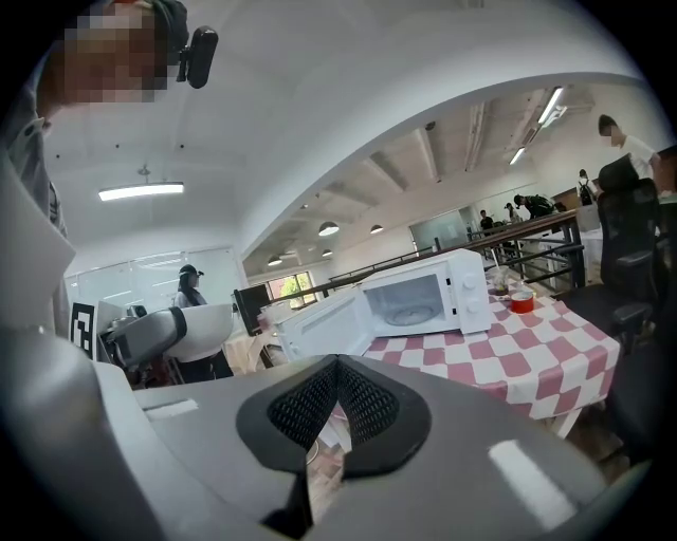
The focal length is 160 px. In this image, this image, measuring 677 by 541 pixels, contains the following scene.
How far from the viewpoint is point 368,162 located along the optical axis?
129.19 inches

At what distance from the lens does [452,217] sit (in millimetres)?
4377

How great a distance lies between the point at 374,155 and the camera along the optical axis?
3.257 meters

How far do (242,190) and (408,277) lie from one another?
345.8 cm

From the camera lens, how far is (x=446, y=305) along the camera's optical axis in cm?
45.9

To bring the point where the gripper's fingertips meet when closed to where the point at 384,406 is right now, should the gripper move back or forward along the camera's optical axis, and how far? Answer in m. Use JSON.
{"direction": "back", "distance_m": 0.044}

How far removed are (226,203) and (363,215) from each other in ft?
14.151

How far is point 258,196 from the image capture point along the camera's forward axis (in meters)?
2.416

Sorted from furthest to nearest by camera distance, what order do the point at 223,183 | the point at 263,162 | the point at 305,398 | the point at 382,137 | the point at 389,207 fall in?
the point at 389,207 > the point at 223,183 > the point at 263,162 > the point at 382,137 > the point at 305,398

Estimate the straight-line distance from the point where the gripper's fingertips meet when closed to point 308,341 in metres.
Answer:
0.333

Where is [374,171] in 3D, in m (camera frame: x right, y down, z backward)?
(0.958, -2.691, -3.812)

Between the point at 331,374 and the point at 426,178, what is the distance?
6062 millimetres

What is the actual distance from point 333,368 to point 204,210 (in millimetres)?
3865

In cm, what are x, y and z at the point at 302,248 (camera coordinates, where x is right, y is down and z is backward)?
(-128.2, -78.7, -535.3)

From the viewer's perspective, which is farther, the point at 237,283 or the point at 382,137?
the point at 237,283

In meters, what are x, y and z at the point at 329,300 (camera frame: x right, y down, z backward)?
(-0.031, 0.093, -0.504)

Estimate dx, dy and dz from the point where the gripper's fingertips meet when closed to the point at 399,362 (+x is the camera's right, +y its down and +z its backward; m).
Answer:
(0.192, 0.229, -0.328)

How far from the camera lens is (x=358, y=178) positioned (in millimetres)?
3979

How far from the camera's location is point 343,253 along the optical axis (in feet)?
18.328

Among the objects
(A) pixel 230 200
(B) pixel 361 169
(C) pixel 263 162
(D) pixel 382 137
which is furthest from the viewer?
(B) pixel 361 169

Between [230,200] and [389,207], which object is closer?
[230,200]

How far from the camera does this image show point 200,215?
8.073 feet

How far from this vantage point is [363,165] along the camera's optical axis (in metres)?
3.488

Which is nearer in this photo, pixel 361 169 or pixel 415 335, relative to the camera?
pixel 415 335

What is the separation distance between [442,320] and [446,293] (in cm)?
10.7

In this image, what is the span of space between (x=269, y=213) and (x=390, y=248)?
4.096m

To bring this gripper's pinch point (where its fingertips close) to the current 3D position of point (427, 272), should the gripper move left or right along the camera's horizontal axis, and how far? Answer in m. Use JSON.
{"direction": "right", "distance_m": 0.296}
